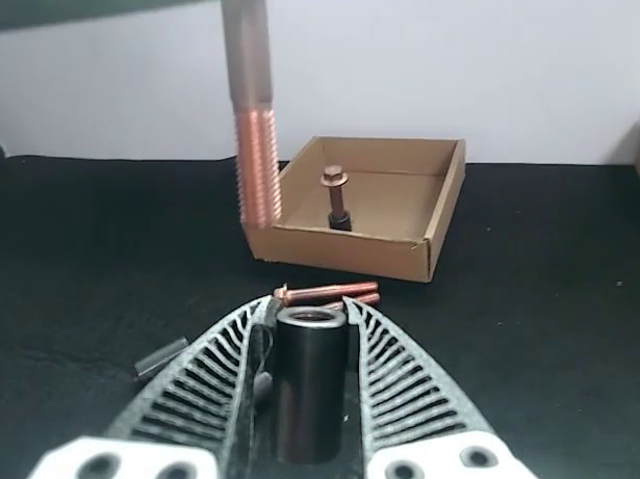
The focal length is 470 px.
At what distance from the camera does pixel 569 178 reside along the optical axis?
42.3 centimetres

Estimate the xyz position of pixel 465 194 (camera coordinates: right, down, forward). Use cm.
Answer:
(13.4, -4.1, 42.8)

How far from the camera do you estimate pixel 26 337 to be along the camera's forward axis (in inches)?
14.44

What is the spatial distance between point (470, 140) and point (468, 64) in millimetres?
74

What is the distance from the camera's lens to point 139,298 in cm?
38.1

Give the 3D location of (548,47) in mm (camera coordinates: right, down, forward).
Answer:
(196, -165, 398)

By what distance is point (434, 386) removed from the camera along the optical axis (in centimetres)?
9.4

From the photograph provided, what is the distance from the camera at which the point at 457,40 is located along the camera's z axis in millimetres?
418

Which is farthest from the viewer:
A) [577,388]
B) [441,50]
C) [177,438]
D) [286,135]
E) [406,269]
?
[286,135]

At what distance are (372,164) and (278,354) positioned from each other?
386 mm

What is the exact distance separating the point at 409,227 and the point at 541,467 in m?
0.214

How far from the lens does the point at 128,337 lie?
34.7 cm

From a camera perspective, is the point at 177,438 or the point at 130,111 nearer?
the point at 177,438

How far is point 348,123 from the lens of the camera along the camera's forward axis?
19.64 inches

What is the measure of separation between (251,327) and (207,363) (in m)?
0.015

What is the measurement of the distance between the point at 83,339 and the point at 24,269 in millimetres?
143

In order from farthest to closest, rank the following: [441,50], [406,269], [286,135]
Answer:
[286,135]
[441,50]
[406,269]

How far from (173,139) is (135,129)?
0.174 ft

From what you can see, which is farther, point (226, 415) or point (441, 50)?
point (441, 50)

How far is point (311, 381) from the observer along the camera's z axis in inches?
4.70

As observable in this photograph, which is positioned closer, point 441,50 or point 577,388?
point 577,388

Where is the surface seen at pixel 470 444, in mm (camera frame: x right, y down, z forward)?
(25, 34, 78)

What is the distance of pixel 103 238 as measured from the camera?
46.8 centimetres
